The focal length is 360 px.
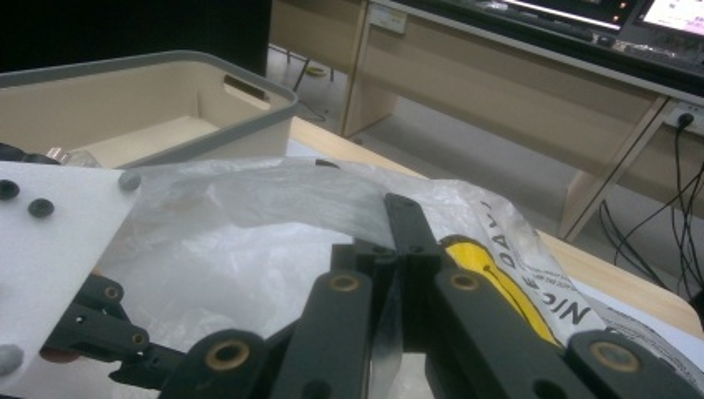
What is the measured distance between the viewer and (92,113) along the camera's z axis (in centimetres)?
39.8

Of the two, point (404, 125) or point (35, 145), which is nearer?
point (35, 145)

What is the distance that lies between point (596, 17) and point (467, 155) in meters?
0.873

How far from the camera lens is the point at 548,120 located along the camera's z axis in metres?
1.440

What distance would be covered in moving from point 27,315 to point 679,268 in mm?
2117

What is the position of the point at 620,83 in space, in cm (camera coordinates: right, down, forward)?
(93.8, -40.5, 125.0)

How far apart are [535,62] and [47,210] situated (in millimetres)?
1584

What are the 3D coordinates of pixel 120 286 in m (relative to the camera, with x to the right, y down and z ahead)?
(-0.098, 0.037, 0.152)

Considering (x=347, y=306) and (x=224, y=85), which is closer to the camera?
(x=347, y=306)

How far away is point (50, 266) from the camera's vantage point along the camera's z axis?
7.9 cm

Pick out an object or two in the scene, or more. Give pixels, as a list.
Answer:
- plastic bag (249, 241)

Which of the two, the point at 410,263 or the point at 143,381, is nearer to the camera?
the point at 410,263

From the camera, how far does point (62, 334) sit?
0.138m

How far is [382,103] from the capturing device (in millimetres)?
2166

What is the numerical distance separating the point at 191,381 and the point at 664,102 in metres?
1.607

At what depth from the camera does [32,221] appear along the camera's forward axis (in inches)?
3.12

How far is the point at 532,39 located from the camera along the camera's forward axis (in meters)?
1.290

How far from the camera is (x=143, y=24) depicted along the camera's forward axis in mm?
911
